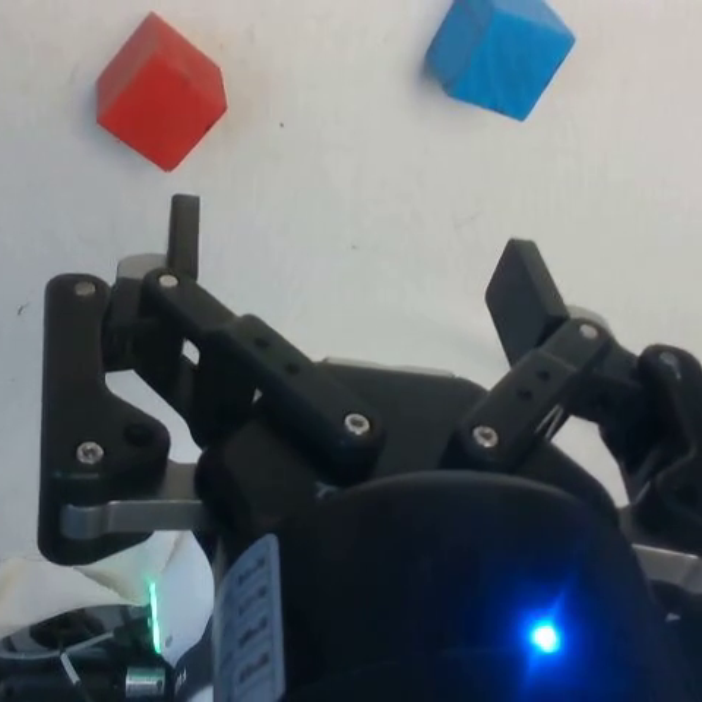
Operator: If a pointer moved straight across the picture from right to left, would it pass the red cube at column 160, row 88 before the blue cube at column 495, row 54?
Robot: no
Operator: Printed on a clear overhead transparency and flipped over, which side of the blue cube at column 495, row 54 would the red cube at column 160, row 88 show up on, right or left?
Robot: right
